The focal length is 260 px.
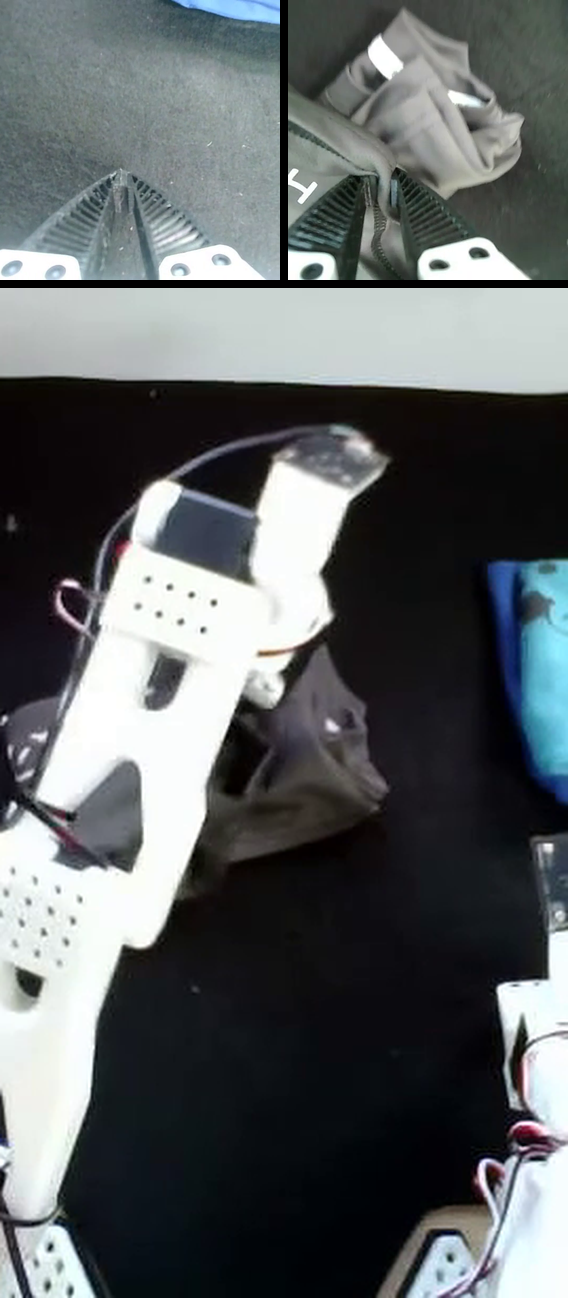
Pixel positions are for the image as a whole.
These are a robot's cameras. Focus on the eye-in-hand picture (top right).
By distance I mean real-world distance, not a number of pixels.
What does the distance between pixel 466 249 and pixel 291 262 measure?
48 mm

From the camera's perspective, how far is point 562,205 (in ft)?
0.594

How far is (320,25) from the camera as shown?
0.144 meters

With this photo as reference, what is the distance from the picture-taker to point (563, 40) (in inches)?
6.10

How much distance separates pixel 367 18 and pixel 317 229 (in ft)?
0.374

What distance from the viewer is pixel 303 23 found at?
0.143m

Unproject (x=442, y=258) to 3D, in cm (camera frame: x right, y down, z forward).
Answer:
(0.4, 3.3, 7.5)

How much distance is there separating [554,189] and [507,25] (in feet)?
0.345

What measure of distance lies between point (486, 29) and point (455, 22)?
0.018 metres

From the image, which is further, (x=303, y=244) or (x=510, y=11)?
(x=510, y=11)

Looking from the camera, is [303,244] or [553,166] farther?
[553,166]

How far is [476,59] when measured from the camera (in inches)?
6.09

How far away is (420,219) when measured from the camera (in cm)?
9.4

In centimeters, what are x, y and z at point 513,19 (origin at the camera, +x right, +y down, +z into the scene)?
(4.7, -6.6, 15.1)

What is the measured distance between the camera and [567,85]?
0.530ft

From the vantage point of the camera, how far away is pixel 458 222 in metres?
0.093
